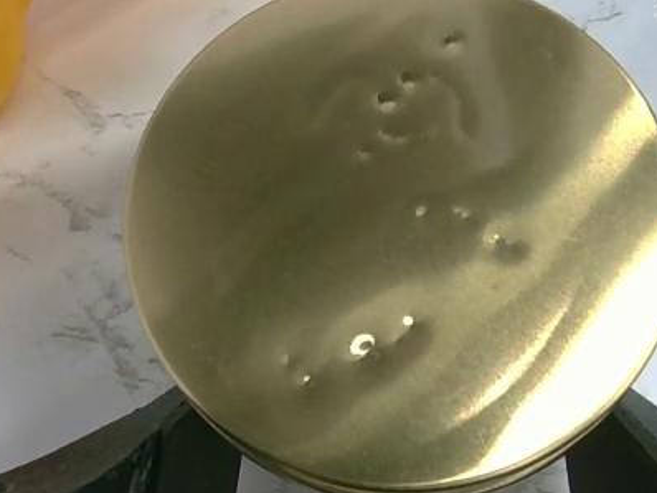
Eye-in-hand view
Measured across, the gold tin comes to 3 in.
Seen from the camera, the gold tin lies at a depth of 4 in.
